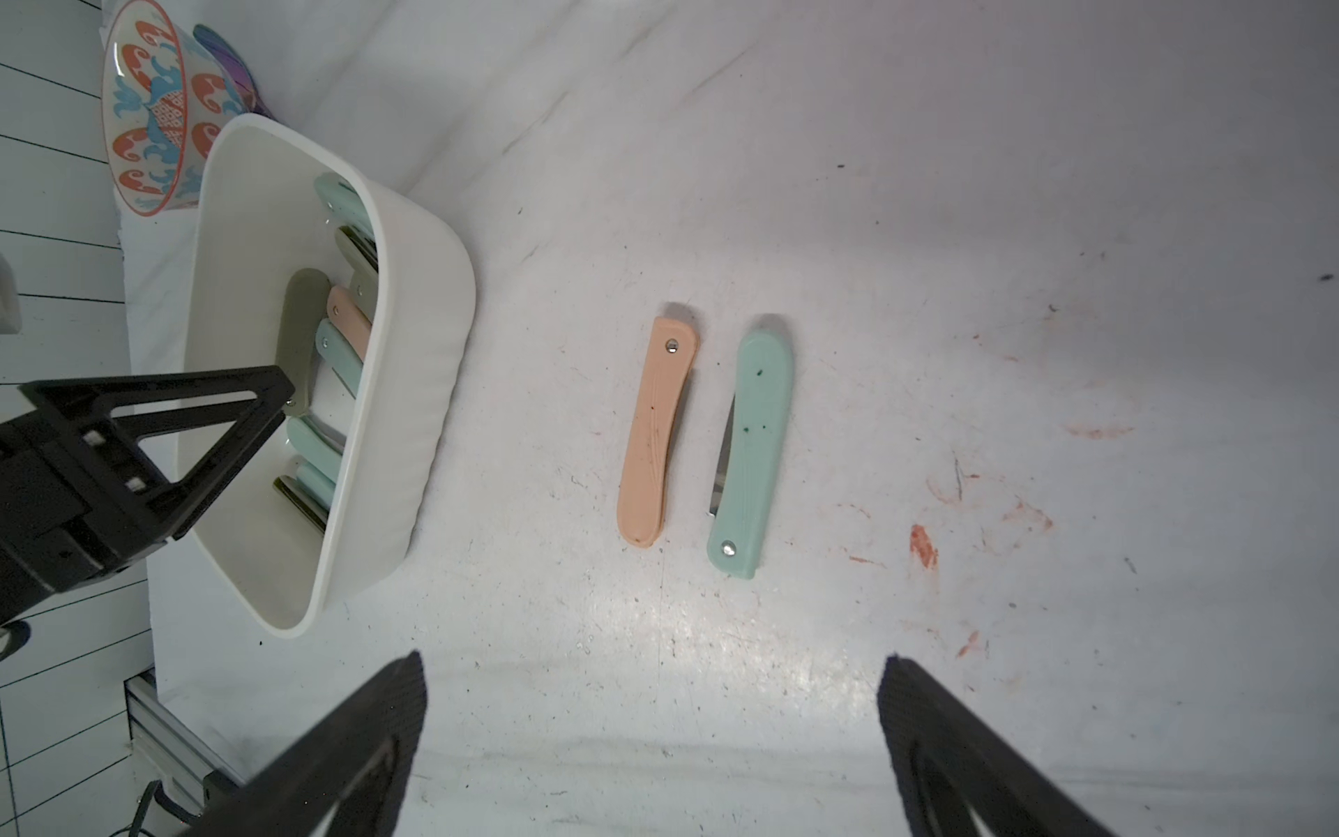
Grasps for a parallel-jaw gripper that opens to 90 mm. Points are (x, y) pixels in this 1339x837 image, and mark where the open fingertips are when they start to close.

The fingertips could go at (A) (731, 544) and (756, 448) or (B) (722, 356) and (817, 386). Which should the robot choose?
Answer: B

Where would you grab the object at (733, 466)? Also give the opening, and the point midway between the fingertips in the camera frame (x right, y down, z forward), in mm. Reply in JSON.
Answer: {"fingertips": [[700, 439], [809, 472]], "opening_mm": 47, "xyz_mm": [43, 14, 198]}

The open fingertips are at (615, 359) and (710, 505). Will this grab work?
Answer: No

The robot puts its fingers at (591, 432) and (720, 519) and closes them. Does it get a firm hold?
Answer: No

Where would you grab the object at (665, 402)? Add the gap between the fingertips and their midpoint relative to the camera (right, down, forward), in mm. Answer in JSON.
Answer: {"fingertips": [[623, 402], [695, 477]], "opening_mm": 47, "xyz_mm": [4, 9, 217]}

